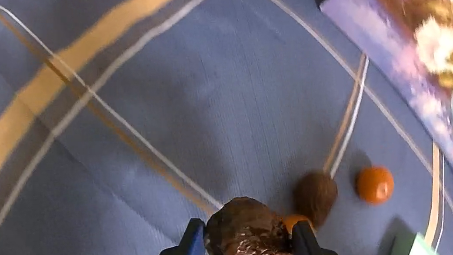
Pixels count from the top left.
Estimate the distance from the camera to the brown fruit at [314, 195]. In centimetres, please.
19.8cm

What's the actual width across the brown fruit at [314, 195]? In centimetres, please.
3.4cm

